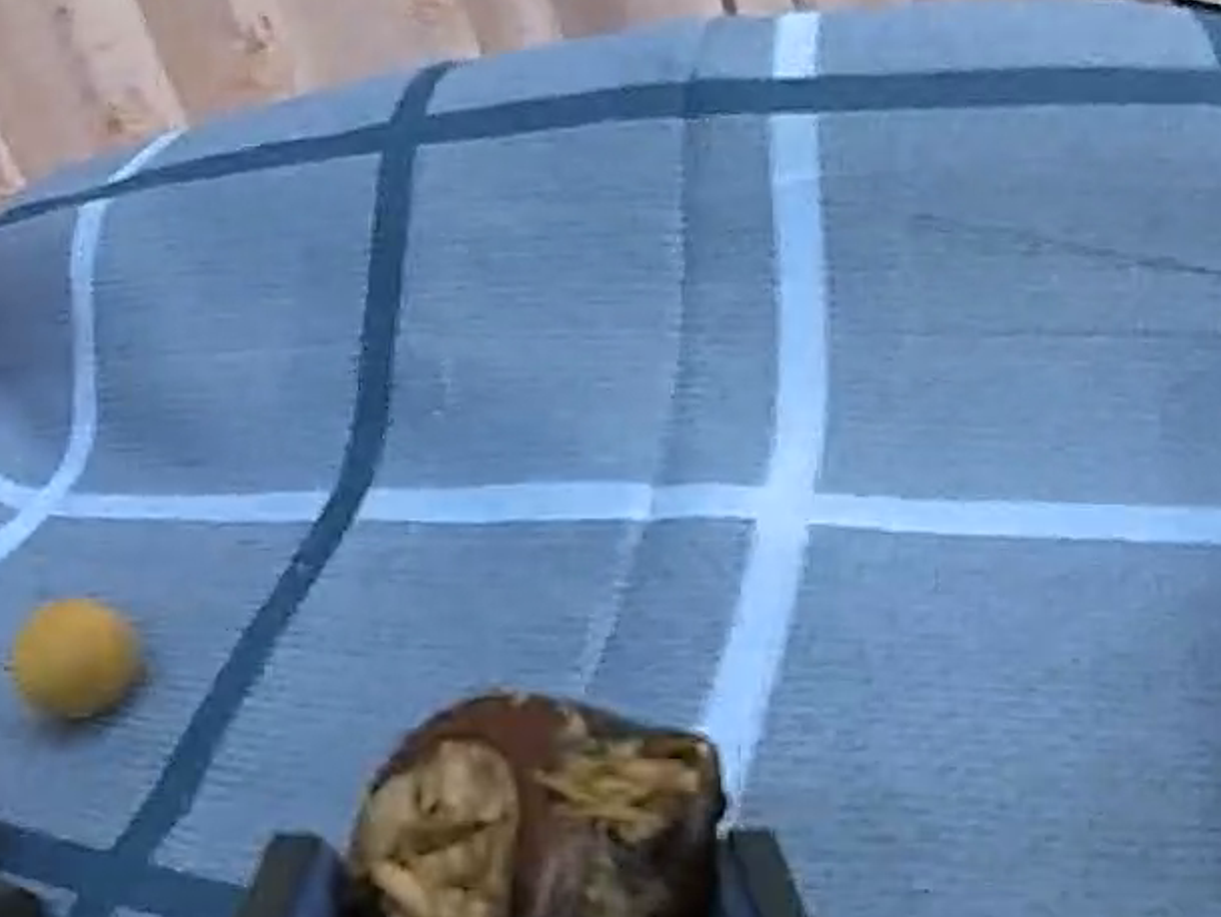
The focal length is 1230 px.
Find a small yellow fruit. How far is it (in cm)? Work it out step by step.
Position in the image: (75, 667)
Edges: (58, 717), (97, 601)
Size in pixels = √((97 − 58)² + (717 − 601)²) = 122 px
Real size ≈ 2.6 cm
Depth = focal length × real size / size in pixels = 1230 × 2.6 / 122 = 26.2 cm
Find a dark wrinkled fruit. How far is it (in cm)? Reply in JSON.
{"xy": [531, 847], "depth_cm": 10.7}
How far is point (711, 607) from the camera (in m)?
0.22
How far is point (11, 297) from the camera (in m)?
0.36
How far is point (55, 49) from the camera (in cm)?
91.4
